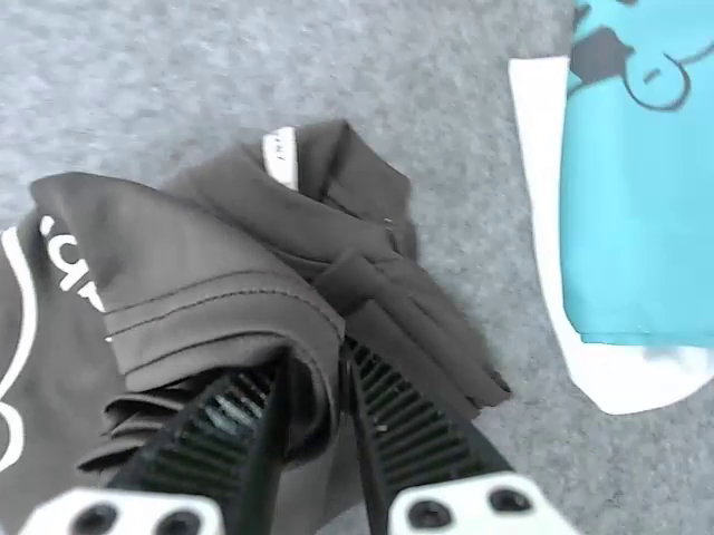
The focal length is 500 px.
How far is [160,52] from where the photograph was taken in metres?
0.231

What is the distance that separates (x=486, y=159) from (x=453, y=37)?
6.5 centimetres

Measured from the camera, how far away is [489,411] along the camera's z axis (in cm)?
23.1

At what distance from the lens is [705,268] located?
0.198 m

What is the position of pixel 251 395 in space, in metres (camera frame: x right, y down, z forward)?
(-0.022, 0.026, 0.106)

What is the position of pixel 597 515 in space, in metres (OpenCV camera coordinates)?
(0.110, 0.112, 0.230)

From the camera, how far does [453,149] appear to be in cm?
24.9

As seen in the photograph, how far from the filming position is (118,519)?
70 mm

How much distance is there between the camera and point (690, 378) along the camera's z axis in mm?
226

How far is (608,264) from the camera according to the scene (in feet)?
0.682

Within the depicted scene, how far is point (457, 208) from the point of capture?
0.803ft

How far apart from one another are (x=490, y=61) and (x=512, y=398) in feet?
0.548

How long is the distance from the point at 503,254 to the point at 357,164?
0.278 feet

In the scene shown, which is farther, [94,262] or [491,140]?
[491,140]

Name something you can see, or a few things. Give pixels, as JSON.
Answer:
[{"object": "dark shirt", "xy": [201, 279]}]

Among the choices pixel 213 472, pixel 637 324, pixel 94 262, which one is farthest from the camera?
pixel 637 324

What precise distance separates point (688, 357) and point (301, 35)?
0.762ft

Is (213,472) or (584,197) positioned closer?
(213,472)
